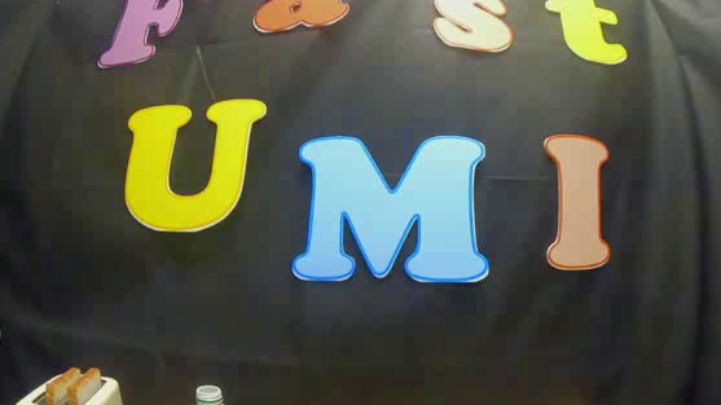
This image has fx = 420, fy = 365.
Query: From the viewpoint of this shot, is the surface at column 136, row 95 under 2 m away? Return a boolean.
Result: true
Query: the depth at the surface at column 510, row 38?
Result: approximately 0.836 m
